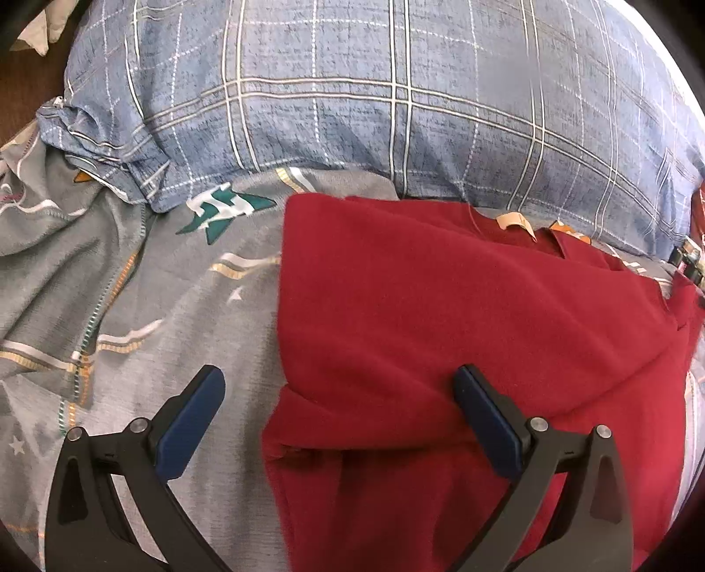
Report the depth value at pixel (353, 175).
about 22.1 centimetres
Report the depth value at pixel (450, 427).
about 8.1 centimetres
Report the depth value at pixel (196, 181).
about 24.6 centimetres
Report the depth value at pixel (487, 107).
about 18.9 centimetres
